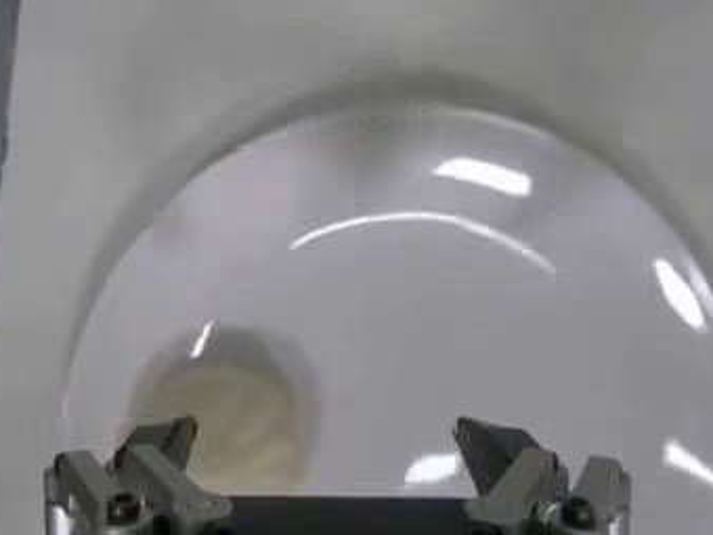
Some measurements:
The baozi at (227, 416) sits 32 centimeters from the camera.
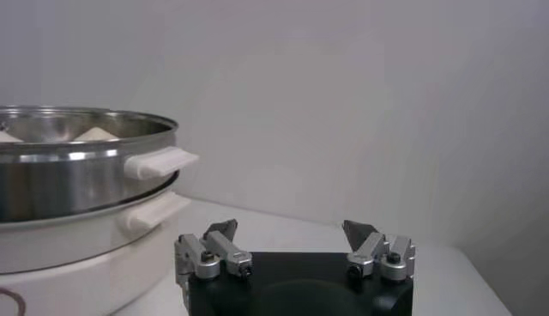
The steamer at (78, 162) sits 27 centimeters from the camera.
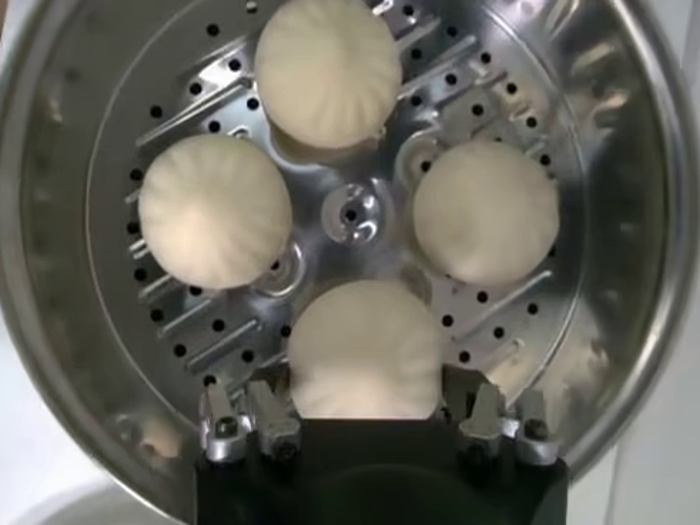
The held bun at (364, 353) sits 23 centimeters from the camera.
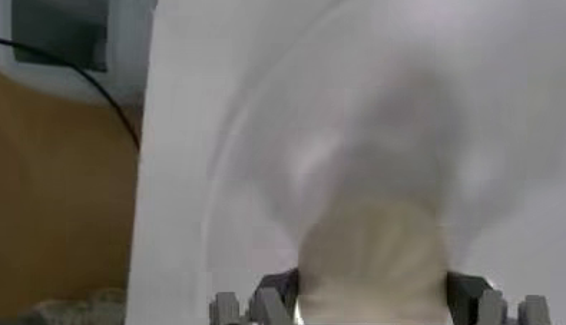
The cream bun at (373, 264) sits 22 centimeters from the camera.
